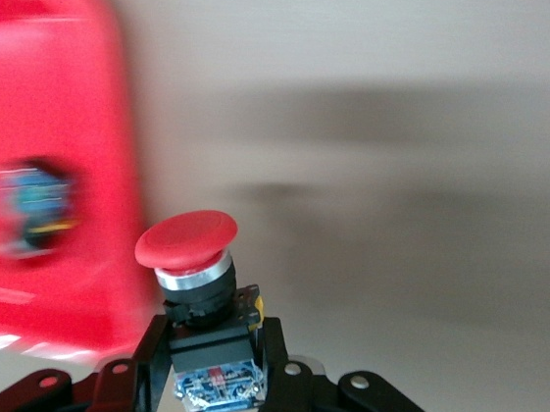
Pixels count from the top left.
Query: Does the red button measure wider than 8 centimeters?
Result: No.
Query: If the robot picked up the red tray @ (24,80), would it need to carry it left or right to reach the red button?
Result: right
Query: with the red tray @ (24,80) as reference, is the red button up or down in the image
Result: down
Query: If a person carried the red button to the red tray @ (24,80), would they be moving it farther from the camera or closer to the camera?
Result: farther
